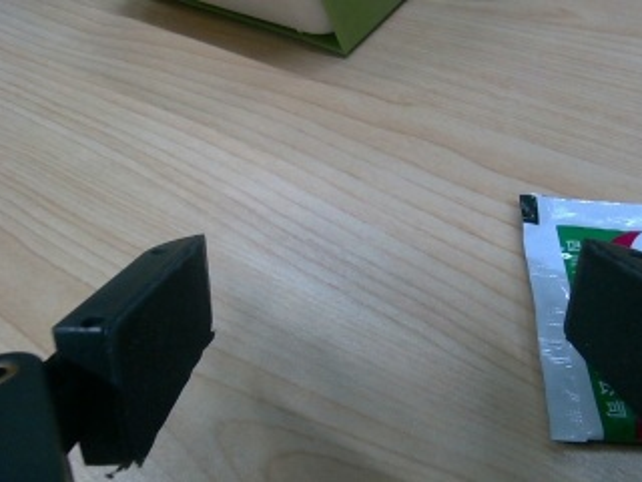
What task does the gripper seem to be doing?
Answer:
Possibly reaching to pick something up
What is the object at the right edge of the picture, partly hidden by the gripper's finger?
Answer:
A silver and green sachet
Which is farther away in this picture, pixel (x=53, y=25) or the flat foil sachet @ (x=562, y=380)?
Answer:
pixel (x=53, y=25)
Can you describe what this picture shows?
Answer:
Two dark gripper fingers are over a light wood-grain surface, with a shiny silver and green packet at the right and part of a green-edged object at the top.
